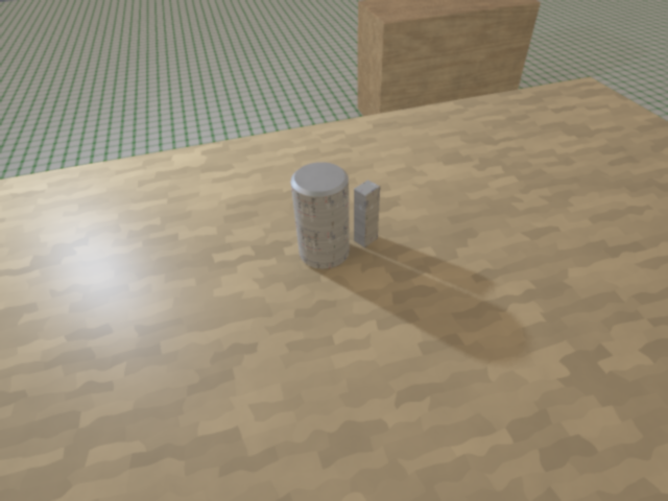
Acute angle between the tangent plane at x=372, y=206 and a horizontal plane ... 90 degrees
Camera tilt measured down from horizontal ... 44 degrees
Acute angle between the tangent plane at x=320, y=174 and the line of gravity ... 90 degrees
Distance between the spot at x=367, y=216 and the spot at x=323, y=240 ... 7 cm
